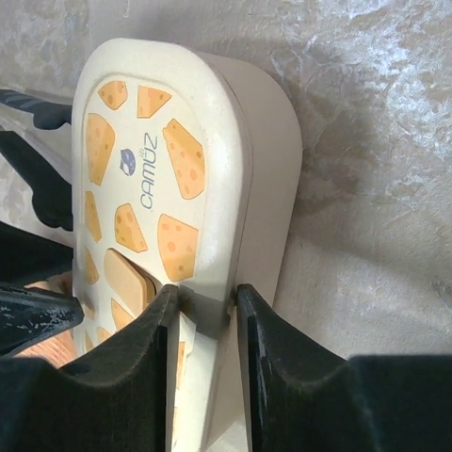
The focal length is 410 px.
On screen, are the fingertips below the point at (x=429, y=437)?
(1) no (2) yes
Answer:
(1)
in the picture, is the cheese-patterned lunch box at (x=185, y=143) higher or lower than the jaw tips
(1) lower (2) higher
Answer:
(2)
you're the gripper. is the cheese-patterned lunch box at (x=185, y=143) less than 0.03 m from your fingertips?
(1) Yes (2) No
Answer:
(2)
